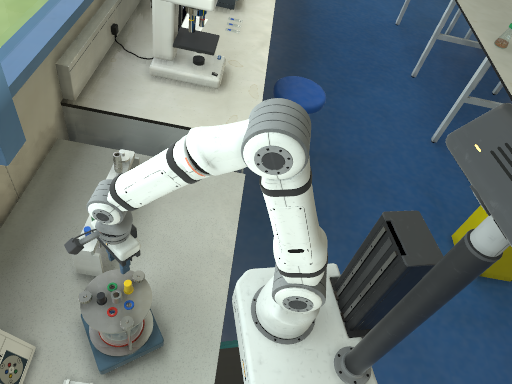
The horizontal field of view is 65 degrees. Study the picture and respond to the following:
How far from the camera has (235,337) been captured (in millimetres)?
1960

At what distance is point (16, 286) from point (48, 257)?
113 millimetres

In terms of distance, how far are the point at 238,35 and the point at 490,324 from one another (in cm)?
209.2

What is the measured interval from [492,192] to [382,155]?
8.966ft

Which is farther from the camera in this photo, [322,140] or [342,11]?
[342,11]

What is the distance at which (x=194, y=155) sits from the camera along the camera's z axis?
24.12 inches

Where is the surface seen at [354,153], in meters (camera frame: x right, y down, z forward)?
(0.737, -0.288, 3.024)

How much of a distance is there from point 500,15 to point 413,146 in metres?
1.085

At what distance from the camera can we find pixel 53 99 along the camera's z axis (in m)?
1.451

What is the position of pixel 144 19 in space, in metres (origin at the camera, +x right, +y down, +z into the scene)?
(-0.551, -0.852, 1.997)

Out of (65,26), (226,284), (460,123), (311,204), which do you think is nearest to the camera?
(311,204)

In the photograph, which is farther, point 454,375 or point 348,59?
point 348,59

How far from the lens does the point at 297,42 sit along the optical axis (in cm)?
397.5

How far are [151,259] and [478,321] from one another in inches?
76.13

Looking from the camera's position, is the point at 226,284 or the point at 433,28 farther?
the point at 433,28

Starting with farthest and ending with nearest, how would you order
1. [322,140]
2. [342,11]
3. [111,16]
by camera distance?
[342,11], [322,140], [111,16]

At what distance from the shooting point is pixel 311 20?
14.255 ft

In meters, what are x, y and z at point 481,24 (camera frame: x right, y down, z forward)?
(1.526, -1.133, 2.735)

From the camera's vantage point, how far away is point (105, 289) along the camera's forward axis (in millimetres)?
957

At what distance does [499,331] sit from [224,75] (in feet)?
6.642

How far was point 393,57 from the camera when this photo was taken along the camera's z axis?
13.541ft

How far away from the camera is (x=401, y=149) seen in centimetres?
315.7

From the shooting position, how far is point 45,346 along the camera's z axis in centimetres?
104.4
